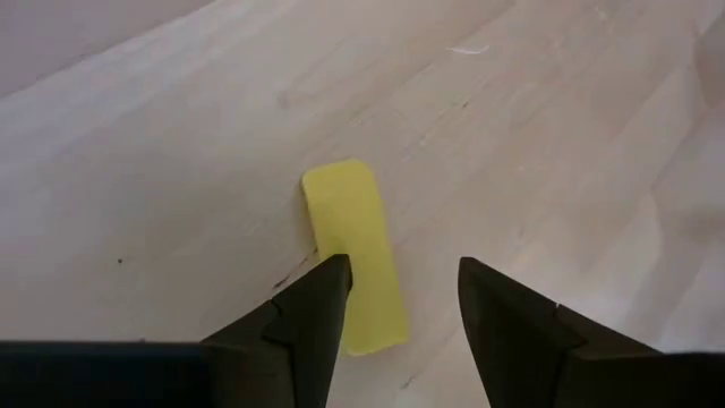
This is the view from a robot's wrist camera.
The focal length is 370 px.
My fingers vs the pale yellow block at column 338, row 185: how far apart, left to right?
1.8 cm to the left
